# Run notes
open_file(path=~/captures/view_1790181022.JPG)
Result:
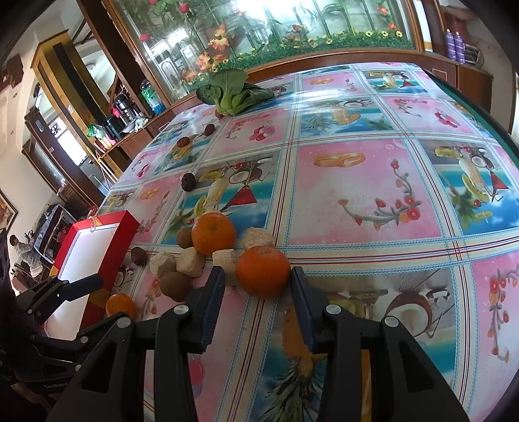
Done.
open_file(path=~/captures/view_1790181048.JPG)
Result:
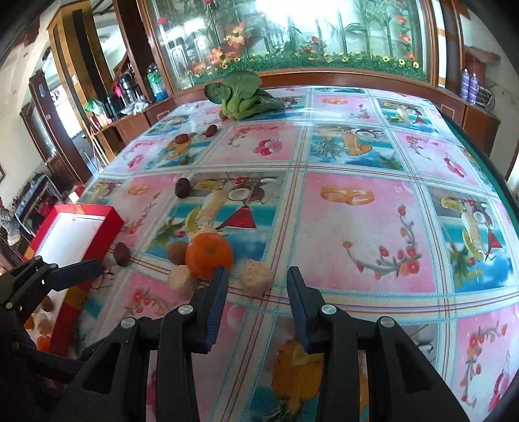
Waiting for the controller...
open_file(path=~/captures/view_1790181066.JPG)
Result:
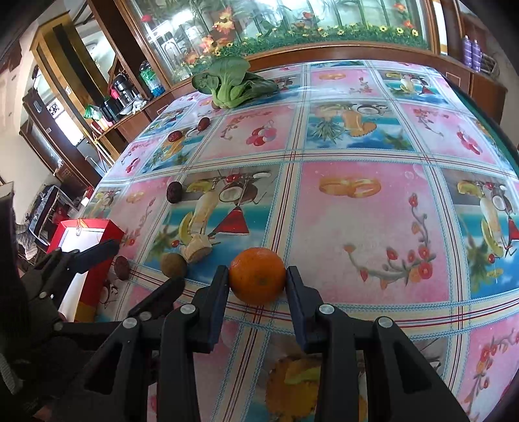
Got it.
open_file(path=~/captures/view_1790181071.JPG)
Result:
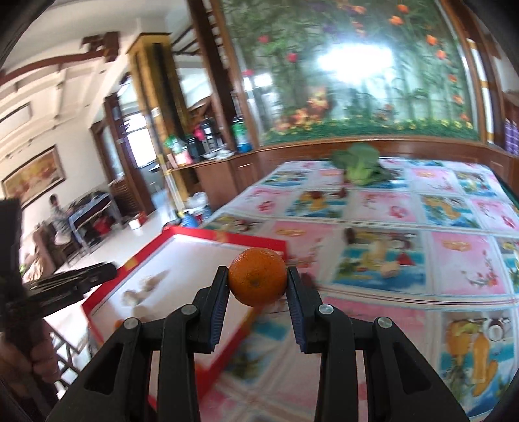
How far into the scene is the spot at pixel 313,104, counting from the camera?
approx. 1166 millimetres

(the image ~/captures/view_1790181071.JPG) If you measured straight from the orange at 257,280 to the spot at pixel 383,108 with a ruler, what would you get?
approx. 1402 millimetres

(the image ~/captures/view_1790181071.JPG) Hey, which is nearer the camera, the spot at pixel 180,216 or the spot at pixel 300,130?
the spot at pixel 300,130

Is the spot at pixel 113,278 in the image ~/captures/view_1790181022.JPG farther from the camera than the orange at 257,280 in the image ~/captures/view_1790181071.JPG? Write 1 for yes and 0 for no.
1

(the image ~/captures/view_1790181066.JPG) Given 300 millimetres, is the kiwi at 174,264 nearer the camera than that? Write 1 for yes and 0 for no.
1

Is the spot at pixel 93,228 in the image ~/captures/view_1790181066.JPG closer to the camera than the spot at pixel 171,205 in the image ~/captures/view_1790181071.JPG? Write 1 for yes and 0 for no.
1

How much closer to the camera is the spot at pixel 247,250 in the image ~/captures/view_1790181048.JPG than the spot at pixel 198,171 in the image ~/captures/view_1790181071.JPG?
1575 millimetres

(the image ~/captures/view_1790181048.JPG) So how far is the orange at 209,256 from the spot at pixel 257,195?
approx. 91 millimetres

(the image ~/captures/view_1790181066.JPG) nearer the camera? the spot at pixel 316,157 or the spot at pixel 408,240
the spot at pixel 408,240

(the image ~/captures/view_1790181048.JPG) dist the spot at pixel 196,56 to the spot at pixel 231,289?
approx. 1468 millimetres

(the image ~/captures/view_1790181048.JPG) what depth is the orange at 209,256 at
approx. 133 millimetres

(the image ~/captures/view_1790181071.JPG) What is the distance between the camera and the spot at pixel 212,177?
approx. 1682 millimetres

